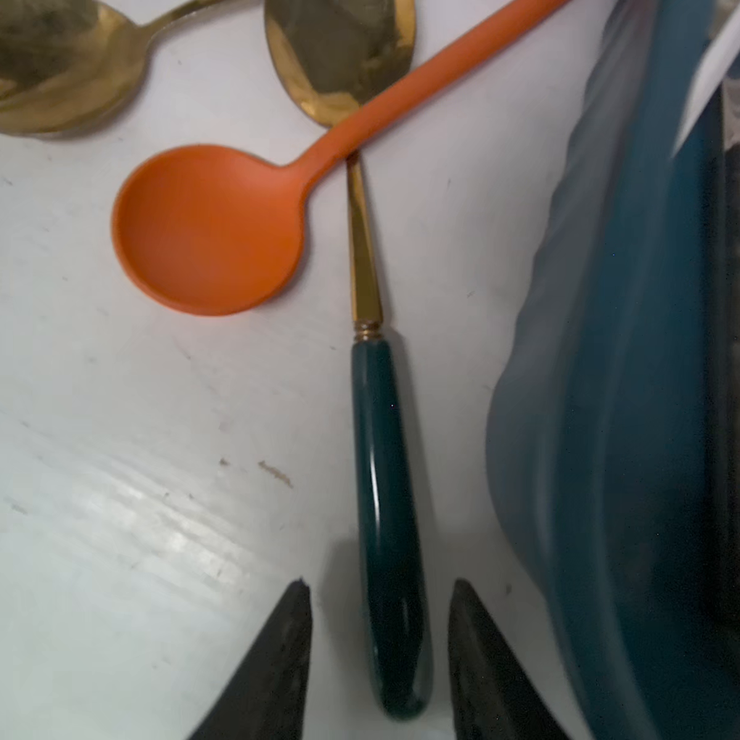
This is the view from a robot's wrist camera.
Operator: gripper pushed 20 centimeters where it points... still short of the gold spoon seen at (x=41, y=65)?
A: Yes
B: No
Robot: B
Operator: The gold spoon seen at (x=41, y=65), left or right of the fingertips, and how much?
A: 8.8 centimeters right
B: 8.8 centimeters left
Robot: B
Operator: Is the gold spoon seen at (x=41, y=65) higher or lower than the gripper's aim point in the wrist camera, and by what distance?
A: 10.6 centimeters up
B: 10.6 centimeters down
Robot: A
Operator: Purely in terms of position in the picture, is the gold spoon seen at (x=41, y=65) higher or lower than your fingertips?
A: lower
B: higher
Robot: B
